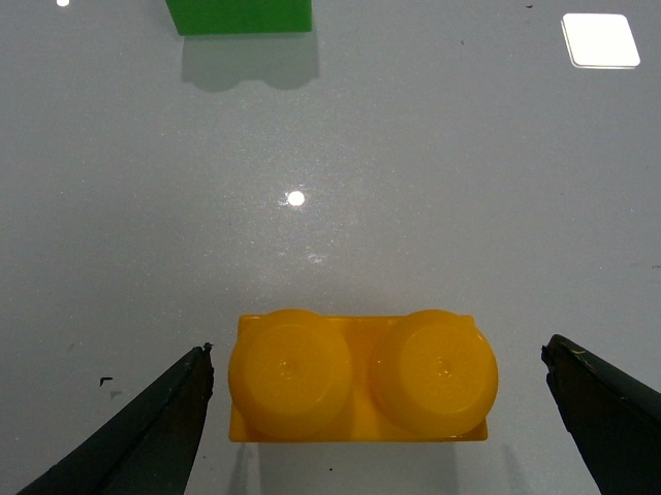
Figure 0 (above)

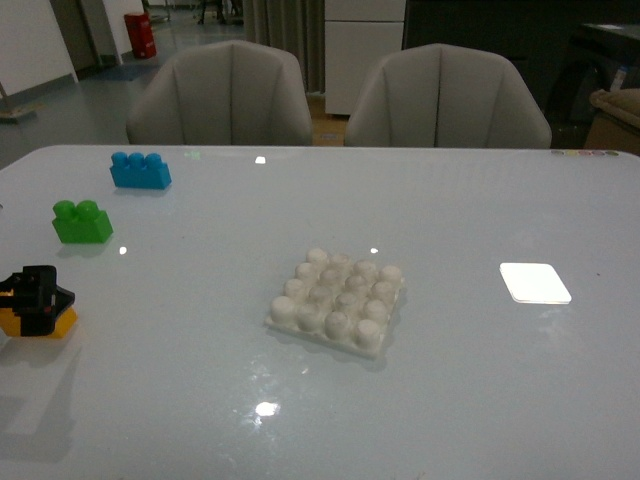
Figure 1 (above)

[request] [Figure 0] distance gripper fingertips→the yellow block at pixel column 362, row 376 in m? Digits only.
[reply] 0.012
